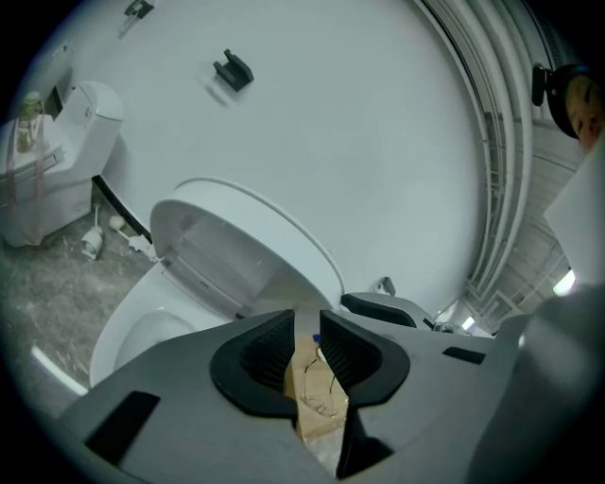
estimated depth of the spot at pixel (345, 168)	26.4 in.
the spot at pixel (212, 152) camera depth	20.9 in.
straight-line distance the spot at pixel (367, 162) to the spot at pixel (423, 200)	21.9 in.
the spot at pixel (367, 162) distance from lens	26.2 in.
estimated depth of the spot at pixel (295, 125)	21.2 in.
